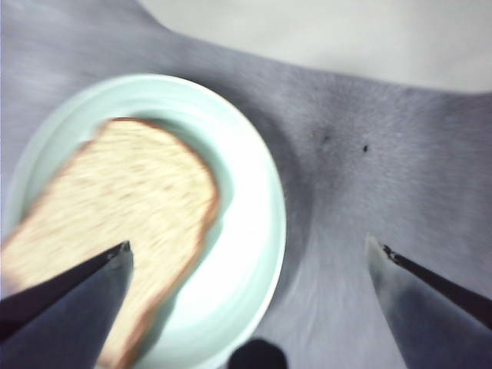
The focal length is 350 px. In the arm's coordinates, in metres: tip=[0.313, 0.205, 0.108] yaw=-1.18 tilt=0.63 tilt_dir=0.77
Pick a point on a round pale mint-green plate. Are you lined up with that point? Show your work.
Round pale mint-green plate: at (219, 307)
Going straight down, the gripper lands at: (283, 252)
Offset right in the picture ≈ -0.045 m
Offset up in the picture ≈ -0.035 m
Picture right, in the arm's axes = (cos(yaw), sin(yaw)) = (cos(-1.18), sin(-1.18)) = (0.381, -0.925)
Picture up, in the arm's axes = (-sin(yaw), cos(yaw)) = (0.925, 0.381)
Move = offset right × picture right + offset up × picture up = -0.045 × (0.381, -0.925) + (-0.035) × (0.925, 0.381) = (-0.050, 0.028) m
New position = tip + move = (0.313, 0.205) + (-0.050, 0.028) = (0.263, 0.233) m
Distance to move = √((-0.050)² + 0.028²) = 0.057 m
Lined up (within 0.02 m)? 0.057 ≥ 0.02, so no
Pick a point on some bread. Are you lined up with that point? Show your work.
Bread: at (135, 184)
Going straight down, the gripper lands at: (283, 252)
Offset right in the picture ≈ -0.095 m
Offset up in the picture ≈ 0.042 m
Picture right, in the arm's axes = (cos(yaw), sin(yaw)) = (cos(-1.18), sin(-1.18)) = (0.381, -0.925)
Picture up, in the arm's axes = (-sin(yaw), cos(yaw)) = (0.925, 0.381)
Move = offset right × picture right + offset up × picture up = -0.095 × (0.381, -0.925) + 0.042 × (0.925, 0.381) = (0.003, 0.104) m
New position = tip + move = (0.313, 0.205) + (0.003, 0.104) = (0.316, 0.309) m
Distance to move = √(0.003² + 0.104²) = 0.104 m
Lined up (within 0.02 m)? 0.104 ≥ 0.02, so no
